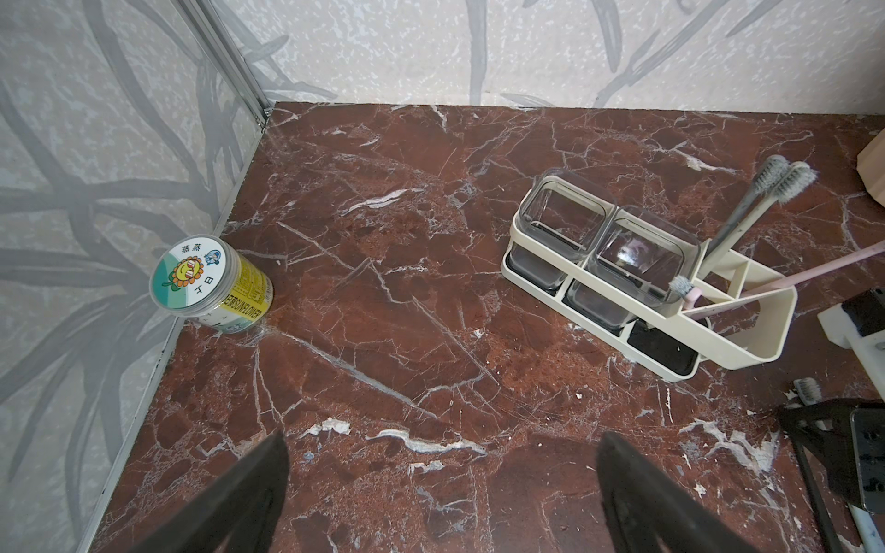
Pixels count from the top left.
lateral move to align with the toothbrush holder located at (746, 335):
27.4 cm to the right.
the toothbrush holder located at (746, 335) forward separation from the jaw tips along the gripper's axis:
16.1 cm.
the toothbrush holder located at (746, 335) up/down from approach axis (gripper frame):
8.2 cm down.
